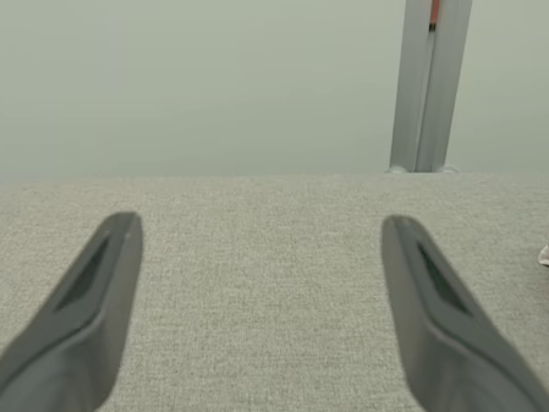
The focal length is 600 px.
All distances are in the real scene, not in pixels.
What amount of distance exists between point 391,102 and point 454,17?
0.411ft

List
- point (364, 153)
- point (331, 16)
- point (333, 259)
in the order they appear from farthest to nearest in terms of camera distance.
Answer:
point (364, 153) > point (331, 16) > point (333, 259)

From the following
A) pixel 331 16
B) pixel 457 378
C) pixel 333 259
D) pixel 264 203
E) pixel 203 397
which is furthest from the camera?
pixel 331 16

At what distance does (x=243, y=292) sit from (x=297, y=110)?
47.4cm

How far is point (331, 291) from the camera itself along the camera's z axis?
349 millimetres

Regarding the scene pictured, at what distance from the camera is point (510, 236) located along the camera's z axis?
40.5cm

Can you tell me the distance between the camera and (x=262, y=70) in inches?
29.80

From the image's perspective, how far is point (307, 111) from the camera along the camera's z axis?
2.577ft

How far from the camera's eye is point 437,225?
1.382 feet

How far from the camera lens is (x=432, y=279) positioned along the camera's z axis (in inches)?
3.72

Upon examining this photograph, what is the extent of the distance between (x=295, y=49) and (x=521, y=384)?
70.6 centimetres

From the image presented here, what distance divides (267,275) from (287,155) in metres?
0.467

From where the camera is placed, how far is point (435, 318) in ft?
0.283

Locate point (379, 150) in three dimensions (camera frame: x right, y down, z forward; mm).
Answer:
(142, -76, 818)

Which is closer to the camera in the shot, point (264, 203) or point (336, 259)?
point (336, 259)

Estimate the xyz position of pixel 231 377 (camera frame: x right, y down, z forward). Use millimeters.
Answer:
(-21, 84, 291)

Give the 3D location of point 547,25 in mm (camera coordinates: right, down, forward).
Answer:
(334, -223, 745)

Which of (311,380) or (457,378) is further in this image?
(311,380)

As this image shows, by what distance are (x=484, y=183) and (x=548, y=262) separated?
5.03 inches

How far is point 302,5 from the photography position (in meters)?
0.721

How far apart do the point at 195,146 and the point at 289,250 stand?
1.459 feet

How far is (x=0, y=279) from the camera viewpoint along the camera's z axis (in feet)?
1.200

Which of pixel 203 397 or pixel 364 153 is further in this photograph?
pixel 364 153
